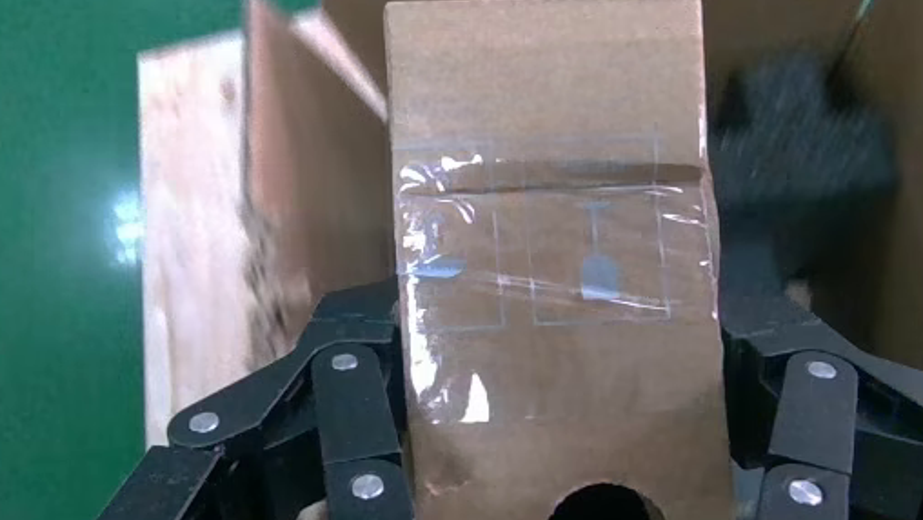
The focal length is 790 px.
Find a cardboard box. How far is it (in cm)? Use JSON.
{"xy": [547, 88], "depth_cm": 13.8}
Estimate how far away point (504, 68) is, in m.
0.138
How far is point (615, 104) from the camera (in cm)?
13.8
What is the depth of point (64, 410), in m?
0.571
